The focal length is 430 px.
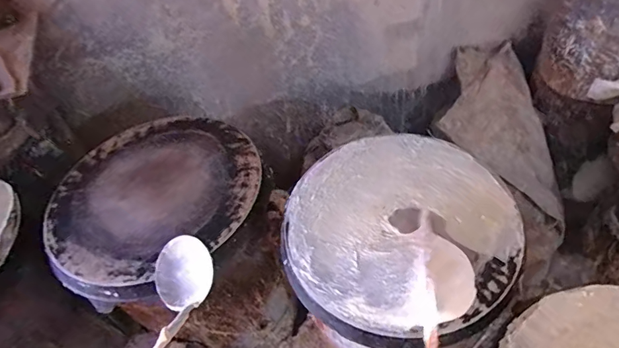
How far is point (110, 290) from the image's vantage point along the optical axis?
722 mm

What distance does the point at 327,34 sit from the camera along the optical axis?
144.4 centimetres

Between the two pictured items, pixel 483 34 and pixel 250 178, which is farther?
pixel 483 34

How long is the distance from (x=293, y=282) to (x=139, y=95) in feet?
3.273

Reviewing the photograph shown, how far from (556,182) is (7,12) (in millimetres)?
1729

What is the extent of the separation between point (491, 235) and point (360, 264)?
220 mm

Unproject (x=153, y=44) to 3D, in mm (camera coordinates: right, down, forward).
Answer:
(-460, -386, 1345)

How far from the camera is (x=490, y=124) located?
1.456 m

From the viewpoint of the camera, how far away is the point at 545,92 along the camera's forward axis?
55.65 inches

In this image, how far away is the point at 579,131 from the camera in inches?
56.41

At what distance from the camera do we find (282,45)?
143.0cm

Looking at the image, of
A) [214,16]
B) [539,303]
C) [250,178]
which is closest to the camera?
[539,303]

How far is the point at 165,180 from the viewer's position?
82.5 cm

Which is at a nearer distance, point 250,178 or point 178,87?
point 250,178

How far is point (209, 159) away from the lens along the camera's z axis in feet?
2.862

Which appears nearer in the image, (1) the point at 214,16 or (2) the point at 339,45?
(1) the point at 214,16

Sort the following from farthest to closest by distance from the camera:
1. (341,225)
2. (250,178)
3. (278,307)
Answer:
(278,307), (250,178), (341,225)

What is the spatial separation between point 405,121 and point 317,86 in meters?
0.397

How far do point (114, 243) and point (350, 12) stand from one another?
1029 millimetres

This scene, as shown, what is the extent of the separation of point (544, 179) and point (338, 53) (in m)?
0.857

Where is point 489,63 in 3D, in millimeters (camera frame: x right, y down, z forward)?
(634, -391, 1474)

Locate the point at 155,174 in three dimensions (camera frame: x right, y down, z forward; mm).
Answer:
(-285, 2, 838)

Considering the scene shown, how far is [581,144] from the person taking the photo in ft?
4.770
